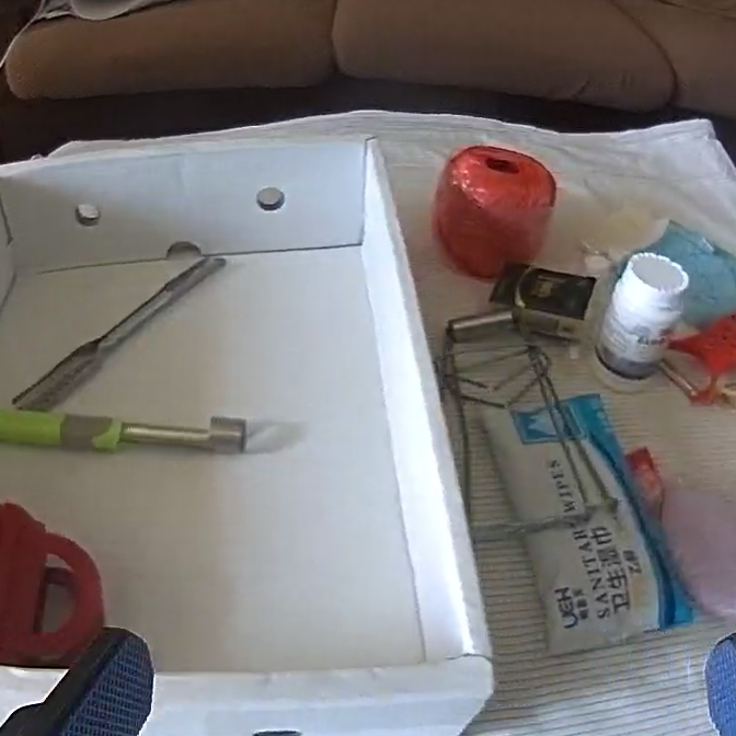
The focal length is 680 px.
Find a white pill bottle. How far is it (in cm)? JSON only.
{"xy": [637, 314], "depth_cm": 42.3}
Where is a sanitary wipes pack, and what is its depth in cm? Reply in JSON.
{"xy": [583, 528], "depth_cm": 36.8}
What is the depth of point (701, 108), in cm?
115.4
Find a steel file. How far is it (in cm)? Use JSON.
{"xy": [69, 372], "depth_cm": 42.2}
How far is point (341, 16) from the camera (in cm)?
102.8
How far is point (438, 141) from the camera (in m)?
0.68
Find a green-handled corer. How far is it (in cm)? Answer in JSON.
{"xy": [117, 433], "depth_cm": 38.7}
